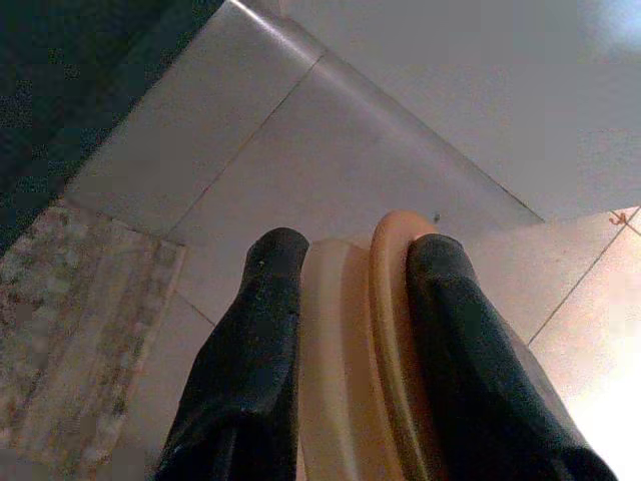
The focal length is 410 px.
Input: Depth check: which is nearer the camera, pixel (314,91) or pixel (507,50)?
Output: The closer one is pixel (507,50).
Input: Between pixel (413,297) and pixel (341,126), which is at greater depth?
Output: My answer is pixel (341,126).
Input: how far between pixel (264,48) and pixel (341,126)
Output: Best guess: 0.208 metres.
Input: Give an estimate of the distance between pixel (314,91) and pixel (257,198).
Output: About 0.221 metres.
